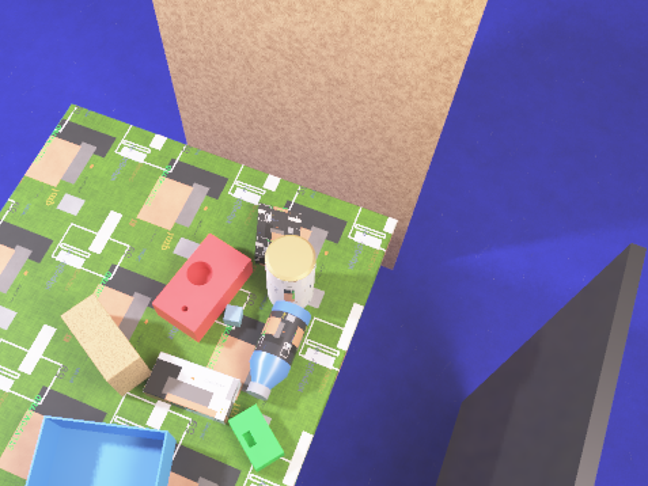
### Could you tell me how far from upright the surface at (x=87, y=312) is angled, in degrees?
90

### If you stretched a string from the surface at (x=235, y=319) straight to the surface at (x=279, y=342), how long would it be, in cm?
8.1

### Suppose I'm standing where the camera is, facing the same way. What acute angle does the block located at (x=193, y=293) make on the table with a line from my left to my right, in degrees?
57

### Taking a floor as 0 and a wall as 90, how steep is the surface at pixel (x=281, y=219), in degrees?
24

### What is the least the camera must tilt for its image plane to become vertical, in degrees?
64

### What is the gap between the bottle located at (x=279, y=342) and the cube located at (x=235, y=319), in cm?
3.7

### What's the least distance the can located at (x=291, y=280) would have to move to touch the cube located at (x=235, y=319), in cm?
4.1

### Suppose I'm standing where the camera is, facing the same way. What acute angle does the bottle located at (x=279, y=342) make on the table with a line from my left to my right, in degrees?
69

